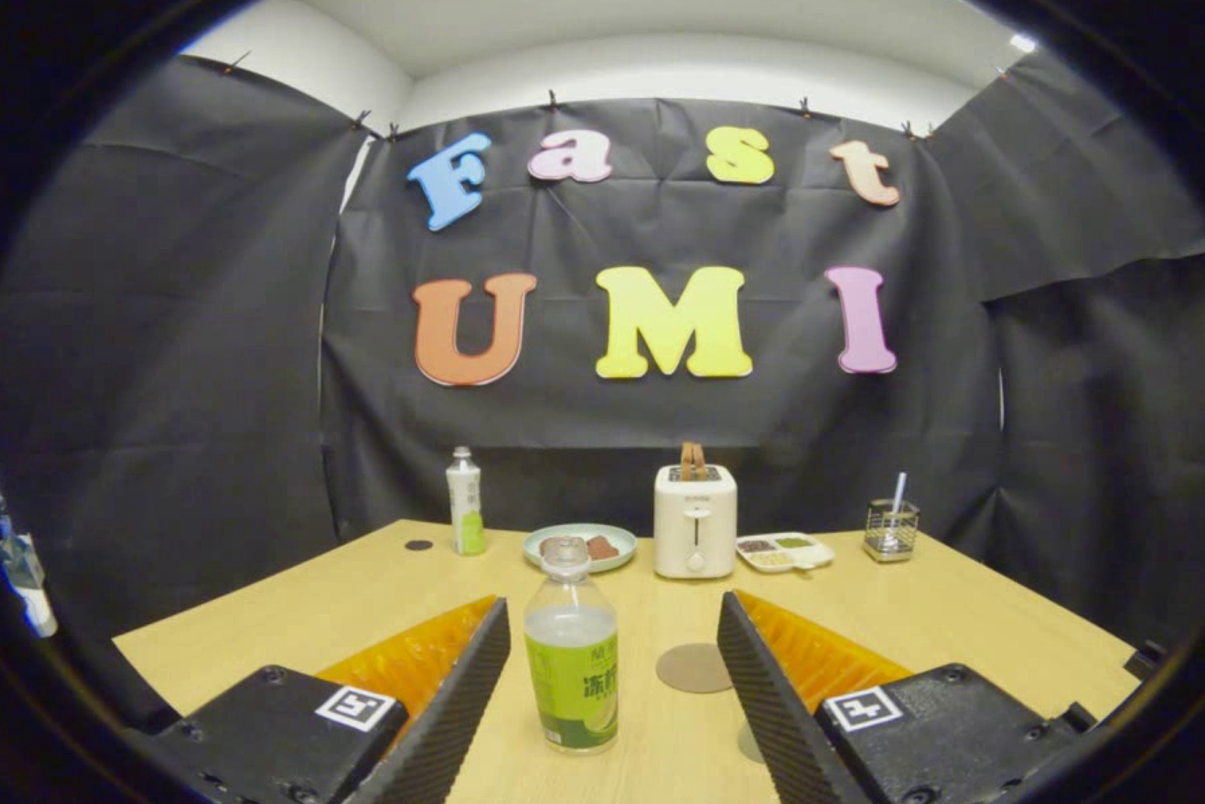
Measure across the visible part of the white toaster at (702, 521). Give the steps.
Real size ≈ 11.8 cm
Endpoints: (654, 521), (736, 521)
Apparent size = 736 - 654 = 82 px
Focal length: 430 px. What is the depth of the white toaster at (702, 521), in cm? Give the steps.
Depth = focal length · real size / apparent size = 430 · 11.8 / 82 = 61.9 cm
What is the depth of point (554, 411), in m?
0.927
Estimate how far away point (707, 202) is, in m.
0.924
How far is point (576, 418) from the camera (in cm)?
92.4
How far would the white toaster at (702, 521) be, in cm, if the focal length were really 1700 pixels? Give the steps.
Depth = focal length · real size / apparent size = 1700 · 11.8 / 82 = 244.6 cm
